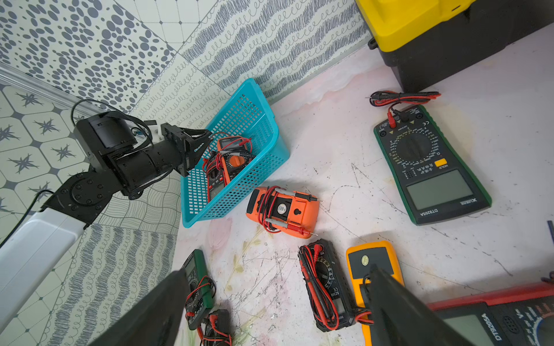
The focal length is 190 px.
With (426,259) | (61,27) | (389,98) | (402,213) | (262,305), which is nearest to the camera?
(426,259)

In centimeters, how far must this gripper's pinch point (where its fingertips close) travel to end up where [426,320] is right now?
5.9

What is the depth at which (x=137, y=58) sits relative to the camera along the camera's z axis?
0.513 metres

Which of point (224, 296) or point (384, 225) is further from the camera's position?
point (224, 296)

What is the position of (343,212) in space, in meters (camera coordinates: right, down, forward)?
(0.130, 0.076, 0.362)

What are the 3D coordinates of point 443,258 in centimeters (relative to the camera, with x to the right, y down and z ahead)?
(22.7, 11.2, 26.0)

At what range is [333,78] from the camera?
484mm

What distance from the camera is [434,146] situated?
0.931 ft

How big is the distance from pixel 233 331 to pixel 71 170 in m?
0.634

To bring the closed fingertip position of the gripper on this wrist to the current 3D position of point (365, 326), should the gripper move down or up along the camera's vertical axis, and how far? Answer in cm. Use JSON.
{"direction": "down", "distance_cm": 14.3}

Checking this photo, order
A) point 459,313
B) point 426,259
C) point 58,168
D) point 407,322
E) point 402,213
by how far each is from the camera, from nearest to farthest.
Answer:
point 407,322 → point 459,313 → point 426,259 → point 402,213 → point 58,168

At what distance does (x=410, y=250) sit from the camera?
284 millimetres

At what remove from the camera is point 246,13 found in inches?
16.94

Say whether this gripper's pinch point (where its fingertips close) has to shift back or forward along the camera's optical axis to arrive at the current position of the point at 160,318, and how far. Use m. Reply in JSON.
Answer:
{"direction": "back", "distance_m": 0.020}

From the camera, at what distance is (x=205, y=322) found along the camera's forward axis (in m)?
0.432

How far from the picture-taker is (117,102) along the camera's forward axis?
0.641 metres

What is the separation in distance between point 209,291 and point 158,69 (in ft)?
1.894

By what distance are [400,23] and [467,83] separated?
0.172 meters

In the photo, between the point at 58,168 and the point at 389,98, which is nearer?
the point at 389,98

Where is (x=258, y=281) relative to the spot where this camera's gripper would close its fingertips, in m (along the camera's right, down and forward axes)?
(-0.036, 0.183, 0.337)

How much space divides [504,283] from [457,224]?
6.8 centimetres

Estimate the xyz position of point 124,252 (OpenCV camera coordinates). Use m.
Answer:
(-0.481, 0.249, 0.621)

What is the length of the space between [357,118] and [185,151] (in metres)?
0.365

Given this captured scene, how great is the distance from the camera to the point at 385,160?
1.136ft

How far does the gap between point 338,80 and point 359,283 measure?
0.404 metres

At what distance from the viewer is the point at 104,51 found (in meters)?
0.495

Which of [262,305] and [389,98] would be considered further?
[262,305]
